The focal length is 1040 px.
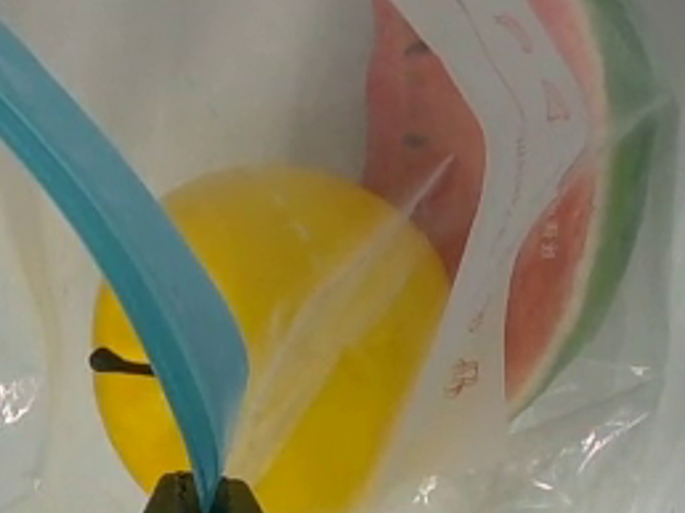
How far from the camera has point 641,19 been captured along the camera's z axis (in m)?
0.27

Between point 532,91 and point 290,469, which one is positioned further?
point 532,91

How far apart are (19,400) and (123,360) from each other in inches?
4.94

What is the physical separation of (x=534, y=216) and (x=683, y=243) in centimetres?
4.9

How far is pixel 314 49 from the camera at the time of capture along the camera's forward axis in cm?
28.4

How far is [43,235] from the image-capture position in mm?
302

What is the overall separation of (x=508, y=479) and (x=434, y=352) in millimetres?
67

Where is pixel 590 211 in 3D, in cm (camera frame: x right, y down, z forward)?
(5.6, -1.0, 25.1)

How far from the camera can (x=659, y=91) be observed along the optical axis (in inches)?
10.47

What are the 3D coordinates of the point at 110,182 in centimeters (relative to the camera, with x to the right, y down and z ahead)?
(-2.9, -0.9, 13.1)

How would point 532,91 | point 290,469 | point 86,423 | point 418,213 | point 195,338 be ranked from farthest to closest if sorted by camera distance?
point 86,423 > point 418,213 > point 532,91 > point 290,469 > point 195,338

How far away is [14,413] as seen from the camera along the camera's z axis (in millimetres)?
318

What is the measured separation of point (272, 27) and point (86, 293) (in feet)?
0.31

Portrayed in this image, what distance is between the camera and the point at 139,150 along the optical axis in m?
0.30

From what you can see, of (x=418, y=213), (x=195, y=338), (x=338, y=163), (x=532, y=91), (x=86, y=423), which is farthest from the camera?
(x=86, y=423)

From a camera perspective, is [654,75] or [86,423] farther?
[86,423]

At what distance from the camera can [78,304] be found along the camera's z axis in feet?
1.00

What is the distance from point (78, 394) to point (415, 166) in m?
0.13

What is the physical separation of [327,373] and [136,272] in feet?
0.28

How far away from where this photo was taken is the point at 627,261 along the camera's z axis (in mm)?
268

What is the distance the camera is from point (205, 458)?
0.13 meters

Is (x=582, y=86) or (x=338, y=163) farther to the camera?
(x=338, y=163)

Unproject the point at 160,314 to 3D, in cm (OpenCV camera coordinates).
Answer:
(-2.3, 0.7, 12.8)
